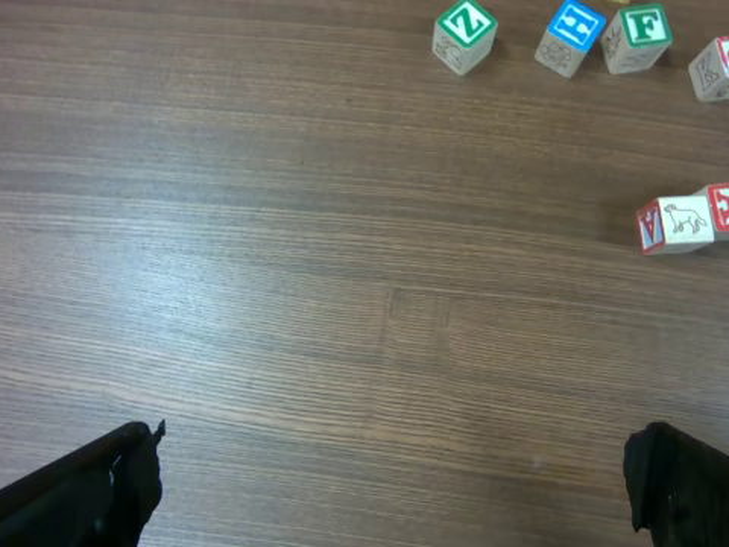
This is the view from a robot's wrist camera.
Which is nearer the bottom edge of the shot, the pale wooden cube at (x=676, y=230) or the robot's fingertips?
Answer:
the robot's fingertips
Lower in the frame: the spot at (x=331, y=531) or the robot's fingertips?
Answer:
the spot at (x=331, y=531)
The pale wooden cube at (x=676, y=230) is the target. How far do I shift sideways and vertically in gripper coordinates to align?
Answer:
right 0.161 m / down 0.031 m
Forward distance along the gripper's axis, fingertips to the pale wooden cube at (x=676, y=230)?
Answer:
0.201 m
